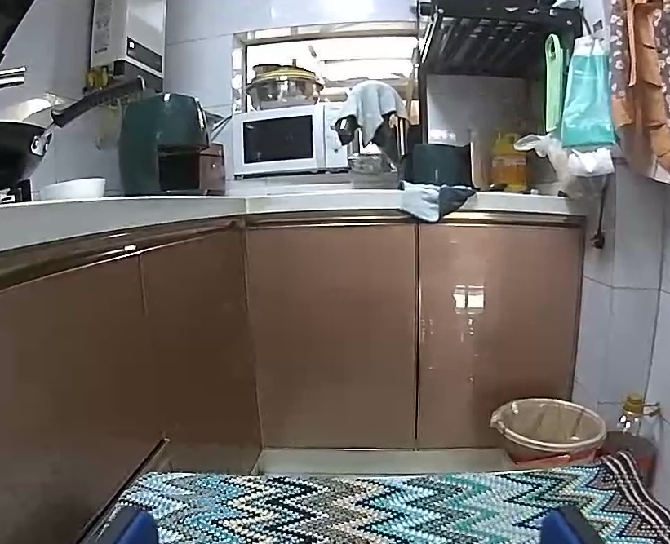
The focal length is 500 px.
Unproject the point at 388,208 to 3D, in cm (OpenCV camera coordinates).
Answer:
(13.3, -16.2, 125.4)

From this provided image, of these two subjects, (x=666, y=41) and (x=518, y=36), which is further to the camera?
(x=518, y=36)

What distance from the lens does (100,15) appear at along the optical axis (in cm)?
137.6

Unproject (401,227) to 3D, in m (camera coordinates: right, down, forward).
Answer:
(0.168, -0.114, 1.266)

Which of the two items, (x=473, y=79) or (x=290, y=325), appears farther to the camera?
(x=473, y=79)

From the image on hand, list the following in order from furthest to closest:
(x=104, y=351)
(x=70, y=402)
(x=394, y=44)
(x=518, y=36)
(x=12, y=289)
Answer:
1. (x=394, y=44)
2. (x=518, y=36)
3. (x=104, y=351)
4. (x=70, y=402)
5. (x=12, y=289)

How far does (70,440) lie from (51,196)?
817 millimetres

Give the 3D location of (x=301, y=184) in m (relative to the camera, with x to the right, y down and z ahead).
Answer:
(-0.122, -0.321, 1.817)

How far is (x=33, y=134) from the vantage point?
700 mm

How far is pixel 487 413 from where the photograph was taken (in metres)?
1.31

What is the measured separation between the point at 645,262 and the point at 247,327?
3.381 ft

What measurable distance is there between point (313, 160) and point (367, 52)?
1.724 ft

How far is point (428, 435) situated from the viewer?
4.385 feet

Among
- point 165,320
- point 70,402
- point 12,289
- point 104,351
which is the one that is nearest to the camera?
point 12,289

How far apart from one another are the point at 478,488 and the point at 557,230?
929 mm

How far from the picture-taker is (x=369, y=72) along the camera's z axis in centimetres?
187.5

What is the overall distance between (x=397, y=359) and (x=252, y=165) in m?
0.93

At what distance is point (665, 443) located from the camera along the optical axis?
37.80 inches

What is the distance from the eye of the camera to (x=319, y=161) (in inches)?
69.69

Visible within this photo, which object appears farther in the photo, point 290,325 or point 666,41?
point 290,325

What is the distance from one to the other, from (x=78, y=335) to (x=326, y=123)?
4.512 ft

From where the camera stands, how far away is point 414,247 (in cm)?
127.0

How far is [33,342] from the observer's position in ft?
1.47
